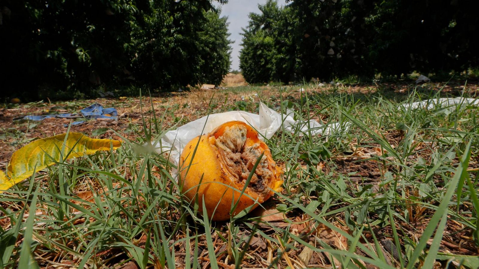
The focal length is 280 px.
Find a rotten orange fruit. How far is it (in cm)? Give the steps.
Pixel: (228, 170)
Opposite edges: (179, 174), (277, 166)
Size in the image = sqrt((277 - 179)**2 + (174 - 166)**2) = 98 px
Actual size ~ 6.9 cm
Depth = focal length * actual size / size in the image = 280 * 6.9 / 98 = 19.7 cm
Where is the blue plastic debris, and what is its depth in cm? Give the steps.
Pixel: (83, 113)
Opposite edges: (13, 118), (117, 112)
Size in the image = sqrt((117 - 13)**2 + (118 - 112)**2) = 104 px
Actual size ~ 20.5 cm
Depth = focal length * actual size / size in the image = 280 * 20.5 / 104 = 55.2 cm
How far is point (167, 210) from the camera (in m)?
0.194
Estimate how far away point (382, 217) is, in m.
0.183
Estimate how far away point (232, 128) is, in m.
0.217
